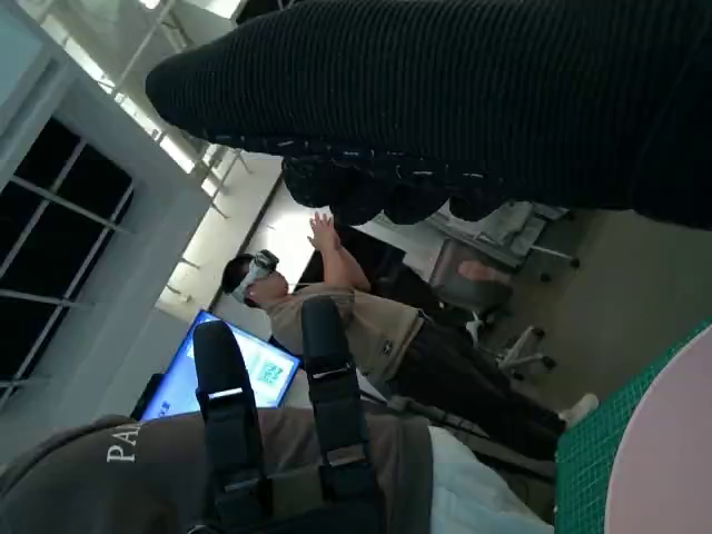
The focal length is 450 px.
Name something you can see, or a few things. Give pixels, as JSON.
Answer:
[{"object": "headset", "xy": [334, 312]}]

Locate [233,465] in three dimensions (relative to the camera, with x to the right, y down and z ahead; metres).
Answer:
(-0.038, 0.062, 0.138)

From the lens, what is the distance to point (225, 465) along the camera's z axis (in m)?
0.138

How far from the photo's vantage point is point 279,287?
4.918 feet

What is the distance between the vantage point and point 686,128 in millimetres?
60

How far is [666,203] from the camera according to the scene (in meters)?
0.065

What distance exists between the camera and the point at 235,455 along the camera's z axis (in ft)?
0.454

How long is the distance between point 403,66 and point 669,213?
4.8 cm

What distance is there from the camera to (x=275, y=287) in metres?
1.488

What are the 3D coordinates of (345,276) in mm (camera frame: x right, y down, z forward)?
(-30, 36, 1441)

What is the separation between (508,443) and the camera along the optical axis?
1.334 metres

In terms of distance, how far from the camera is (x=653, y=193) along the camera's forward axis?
66mm
